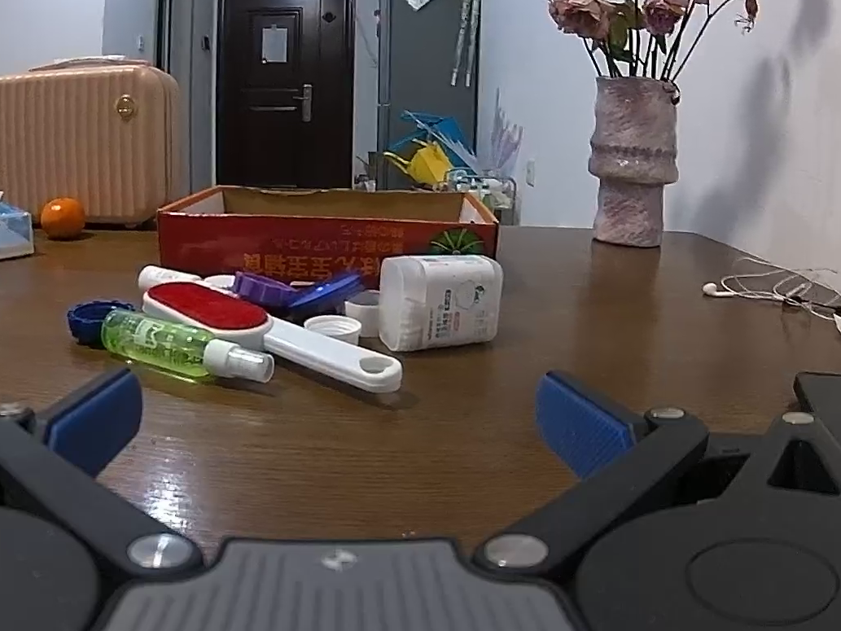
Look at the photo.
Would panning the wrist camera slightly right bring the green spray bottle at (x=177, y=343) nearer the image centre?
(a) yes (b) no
(b)
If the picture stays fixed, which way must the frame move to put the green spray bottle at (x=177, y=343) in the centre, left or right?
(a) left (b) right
(a)
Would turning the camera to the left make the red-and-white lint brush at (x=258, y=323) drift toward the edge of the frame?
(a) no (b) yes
(a)
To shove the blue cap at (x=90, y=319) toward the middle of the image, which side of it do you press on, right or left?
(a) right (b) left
(b)
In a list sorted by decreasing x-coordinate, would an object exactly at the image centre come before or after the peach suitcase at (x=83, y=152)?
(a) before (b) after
(a)
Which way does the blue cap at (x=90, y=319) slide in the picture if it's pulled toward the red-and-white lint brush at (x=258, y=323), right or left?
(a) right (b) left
(a)
